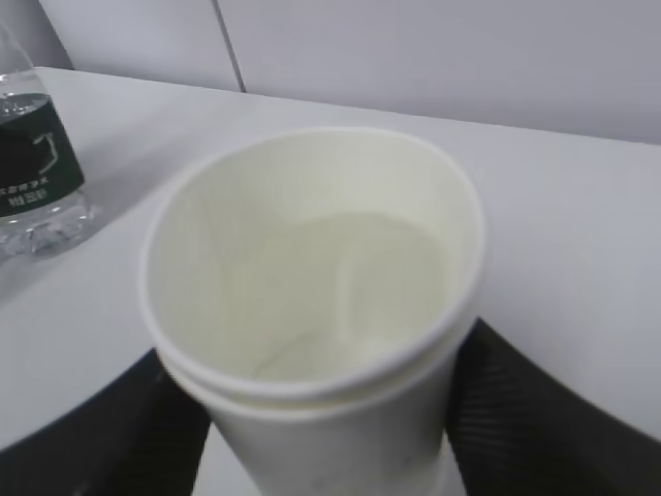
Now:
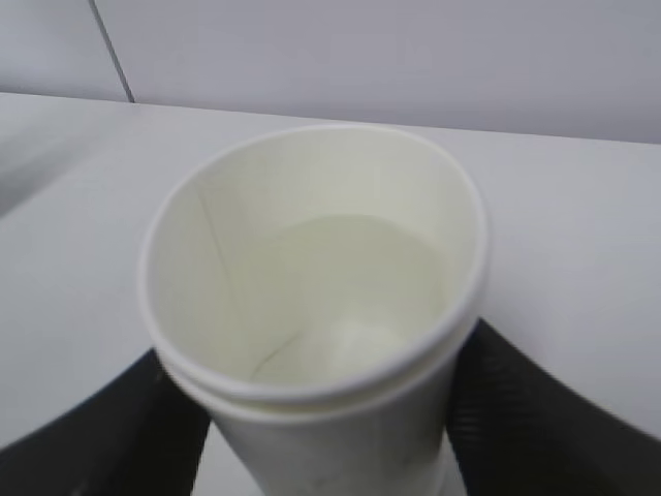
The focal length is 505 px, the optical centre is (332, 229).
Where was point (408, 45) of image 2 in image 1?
[529, 48]
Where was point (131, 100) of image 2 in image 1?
[242, 89]
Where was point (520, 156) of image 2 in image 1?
[646, 171]
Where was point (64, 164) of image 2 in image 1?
[184, 153]
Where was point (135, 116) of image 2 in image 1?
[245, 106]
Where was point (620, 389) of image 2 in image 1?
out of view
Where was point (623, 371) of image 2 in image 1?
out of view
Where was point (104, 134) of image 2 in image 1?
[218, 124]
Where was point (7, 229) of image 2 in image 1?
[140, 215]
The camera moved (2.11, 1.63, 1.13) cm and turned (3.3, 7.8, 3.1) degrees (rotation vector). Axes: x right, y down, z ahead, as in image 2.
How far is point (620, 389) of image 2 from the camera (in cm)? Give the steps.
In image 1: out of view, so can't triangulate
Depth by eye ≈ 14.9 cm
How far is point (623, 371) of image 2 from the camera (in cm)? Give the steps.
In image 1: out of view, so can't triangulate
Depth by eye ≈ 15.3 cm
